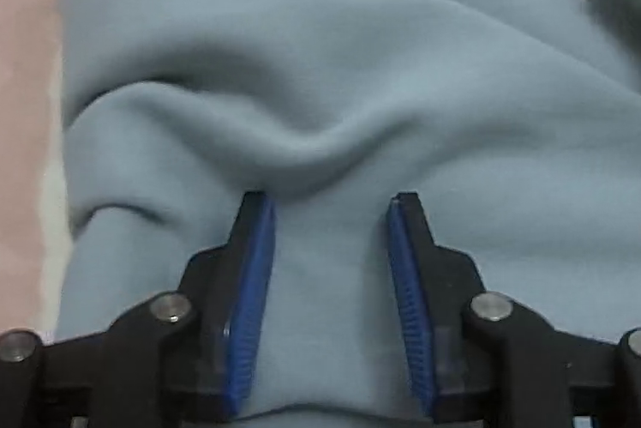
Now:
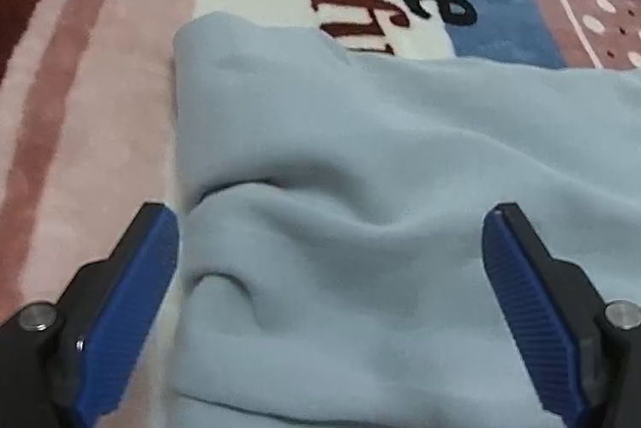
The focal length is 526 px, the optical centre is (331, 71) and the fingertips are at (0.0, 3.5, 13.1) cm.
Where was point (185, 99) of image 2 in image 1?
out of view
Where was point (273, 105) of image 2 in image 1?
out of view
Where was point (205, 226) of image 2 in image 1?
[91, 146]
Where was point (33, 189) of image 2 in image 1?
out of view
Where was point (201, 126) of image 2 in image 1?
[84, 20]
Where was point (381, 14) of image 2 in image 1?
out of view
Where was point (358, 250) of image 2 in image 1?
[287, 162]
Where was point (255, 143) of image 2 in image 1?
[148, 31]
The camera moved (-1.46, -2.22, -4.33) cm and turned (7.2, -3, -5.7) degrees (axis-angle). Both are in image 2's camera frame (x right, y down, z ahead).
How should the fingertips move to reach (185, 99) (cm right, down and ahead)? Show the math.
Match in image 1: out of view, so can't triangulate
Estimated depth ≈ 19.1 cm
Right of the camera ≈ -5.5 cm
Down from the camera ≈ 1.1 cm
From the fingertips = (right, down, depth) − fingertips = (-5.5, 1.1, 19.1) − (0.0, 3.5, 13.1) = (-5.5, -2.4, 6.0) cm
Between the fingers? no
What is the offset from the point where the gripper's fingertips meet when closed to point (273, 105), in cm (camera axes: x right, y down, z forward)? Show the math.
Match in image 1: out of view, so can't triangulate
Estimated depth ≈ 18.4 cm
Right of the camera = (x − centre x) × depth / focal length = (273 − 331) × 18.4 / 526 = -2.0 cm
Down from the camera = (y − centre y) × depth / focal length = (105 − 71) × 18.4 / 526 = 1.2 cm
From the fingertips = (right, down, depth) − fingertips = (-2.0, 1.2, 18.4) − (0.0, 3.5, 13.1) = (-2.0, -2.3, 5.3) cm
Between the fingers? no
